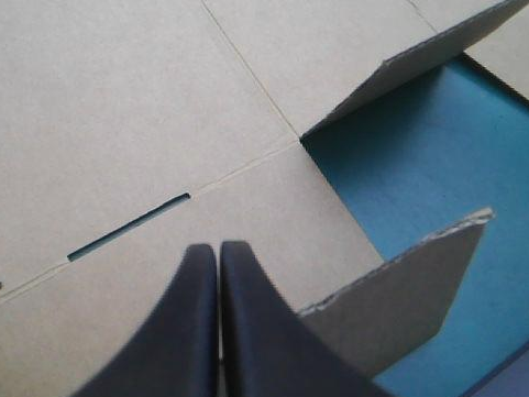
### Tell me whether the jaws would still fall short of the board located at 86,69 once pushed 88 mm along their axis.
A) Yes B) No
A

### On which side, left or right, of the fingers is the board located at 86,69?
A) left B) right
A

